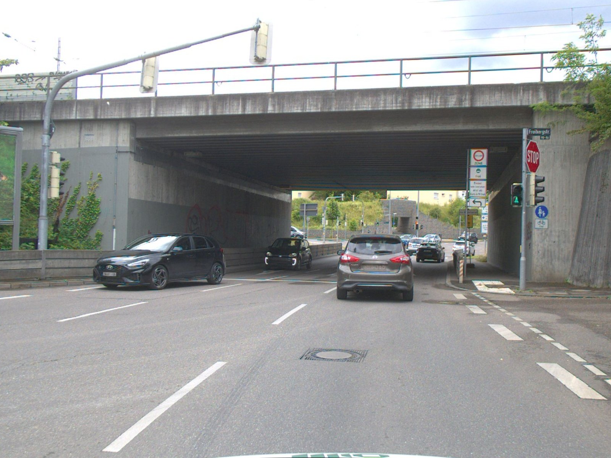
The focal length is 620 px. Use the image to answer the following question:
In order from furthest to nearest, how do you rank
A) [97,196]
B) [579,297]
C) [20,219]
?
[97,196] > [20,219] > [579,297]

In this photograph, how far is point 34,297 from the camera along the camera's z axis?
46.2 feet

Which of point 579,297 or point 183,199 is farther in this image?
point 183,199

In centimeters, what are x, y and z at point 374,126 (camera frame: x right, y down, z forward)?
(245, -347, 2179)

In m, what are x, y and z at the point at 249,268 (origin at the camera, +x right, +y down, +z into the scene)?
(-2.61, 1.75, 28.56)

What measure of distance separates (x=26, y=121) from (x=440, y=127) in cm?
1580

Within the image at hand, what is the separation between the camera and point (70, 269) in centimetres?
1771

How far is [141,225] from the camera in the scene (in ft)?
79.7

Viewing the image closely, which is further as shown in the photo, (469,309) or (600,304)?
(600,304)

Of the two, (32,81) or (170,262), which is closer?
(170,262)

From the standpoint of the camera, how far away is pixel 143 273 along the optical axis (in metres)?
15.8

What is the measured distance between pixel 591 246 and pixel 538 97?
4.69 meters

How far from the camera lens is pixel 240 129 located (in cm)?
2294

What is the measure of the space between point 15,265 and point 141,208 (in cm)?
806

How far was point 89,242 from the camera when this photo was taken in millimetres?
23649

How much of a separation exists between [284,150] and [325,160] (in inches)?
140

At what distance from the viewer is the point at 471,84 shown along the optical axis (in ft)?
67.5

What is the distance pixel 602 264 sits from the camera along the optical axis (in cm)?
1779

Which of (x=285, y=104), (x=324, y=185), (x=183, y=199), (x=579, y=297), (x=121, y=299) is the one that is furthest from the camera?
(x=324, y=185)

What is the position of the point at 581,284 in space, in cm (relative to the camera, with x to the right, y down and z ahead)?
(830, 161, 1855)

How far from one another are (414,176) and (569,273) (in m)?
16.4

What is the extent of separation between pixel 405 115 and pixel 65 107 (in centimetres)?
1294

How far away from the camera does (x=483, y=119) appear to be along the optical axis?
21028 mm
